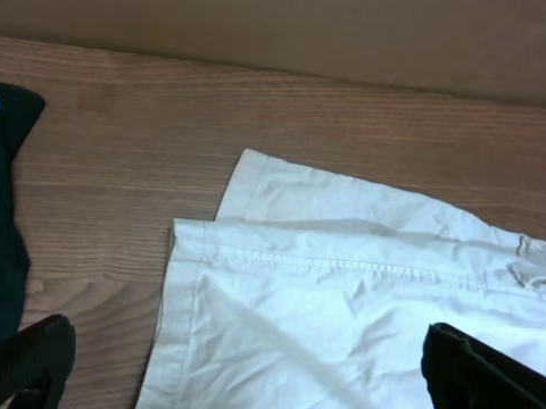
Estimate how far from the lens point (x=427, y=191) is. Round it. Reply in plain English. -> Its depth is about 17 in.
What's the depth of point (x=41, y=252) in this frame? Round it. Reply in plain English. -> It's 12 in away.
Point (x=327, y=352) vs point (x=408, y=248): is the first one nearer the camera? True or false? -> true
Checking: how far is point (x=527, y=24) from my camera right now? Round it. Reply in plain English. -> Point (x=527, y=24) sits about 15 in away.
